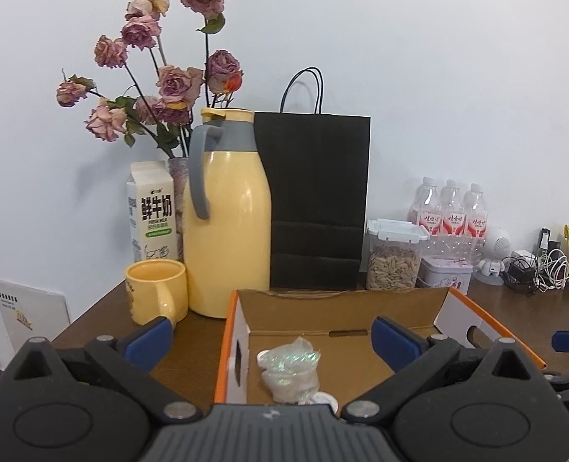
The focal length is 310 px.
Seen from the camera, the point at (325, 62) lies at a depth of 59.9 centimeters.
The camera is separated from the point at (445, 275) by 55.1 centimeters.
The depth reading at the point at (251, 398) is 29.4 centimeters.
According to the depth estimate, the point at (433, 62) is 58.0 centimeters from the camera.
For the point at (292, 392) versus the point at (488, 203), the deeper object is the point at (488, 203).
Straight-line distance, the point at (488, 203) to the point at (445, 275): 25.8 centimeters.
